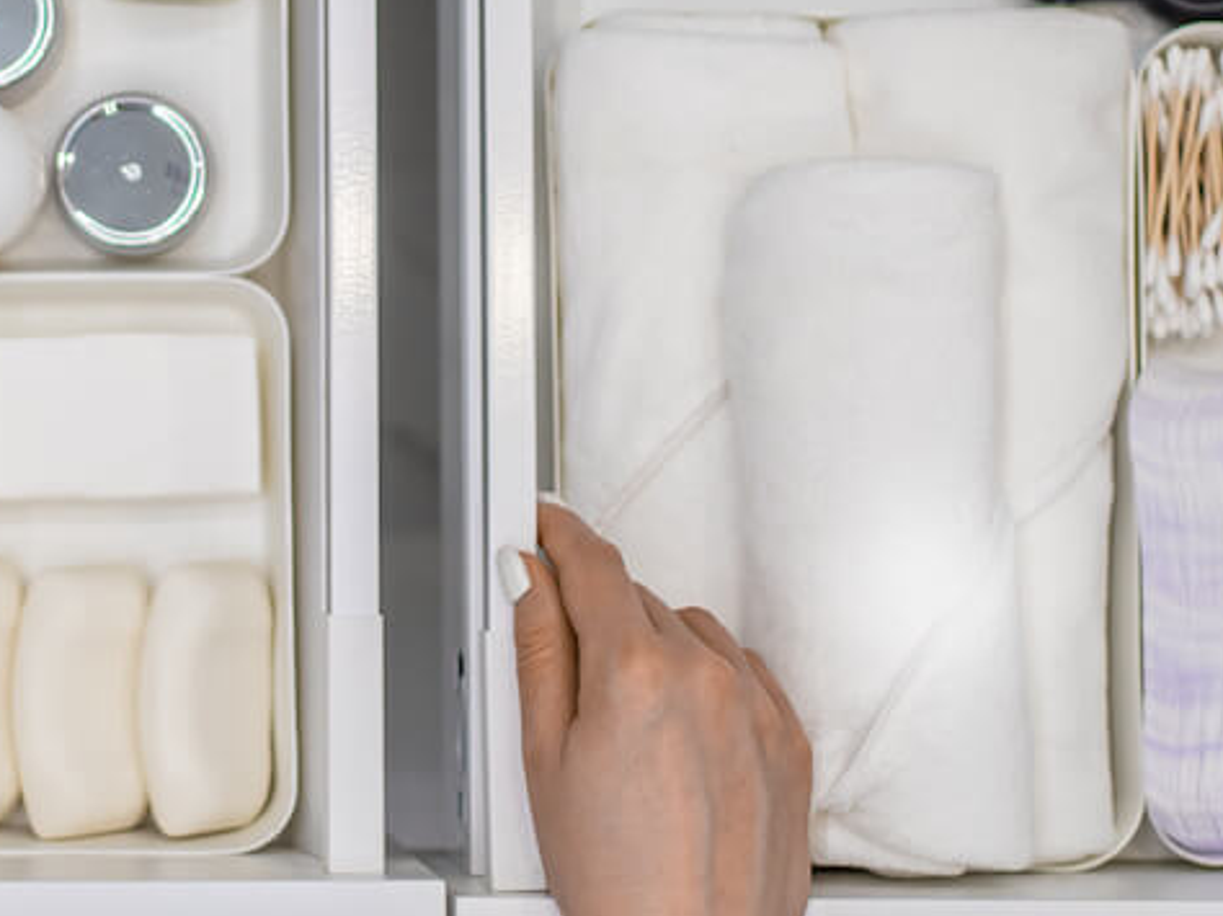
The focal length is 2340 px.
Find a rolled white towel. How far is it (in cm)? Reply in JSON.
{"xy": [1048, 331], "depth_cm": 66.1}
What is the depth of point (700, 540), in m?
0.663
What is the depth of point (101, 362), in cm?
68.9
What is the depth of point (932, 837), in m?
0.632
